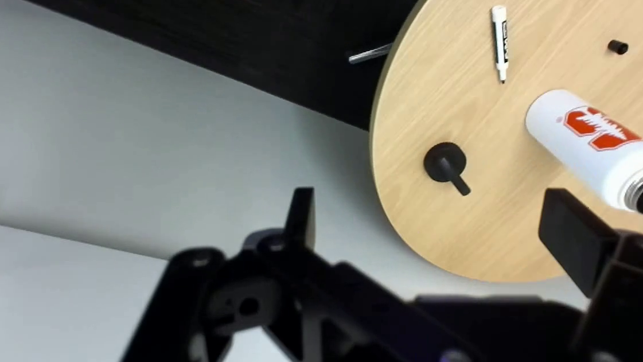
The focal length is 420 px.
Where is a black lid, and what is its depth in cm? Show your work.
Position in the image: (444, 162)
Edges: (427, 172), (465, 167)
Size in the image = sqrt((465 - 427)**2 + (172 - 167)**2) = 38 px
Real size ~ 6.3 cm
Distance = focal length * real size / size in the image = 420 * 6.3 / 38 = 69.6 cm
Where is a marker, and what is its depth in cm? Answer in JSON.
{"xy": [500, 43], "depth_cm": 60.6}
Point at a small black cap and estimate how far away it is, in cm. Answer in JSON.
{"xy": [617, 46], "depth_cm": 63.7}
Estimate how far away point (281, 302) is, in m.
0.116
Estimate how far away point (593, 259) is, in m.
0.127
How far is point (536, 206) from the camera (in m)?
0.806
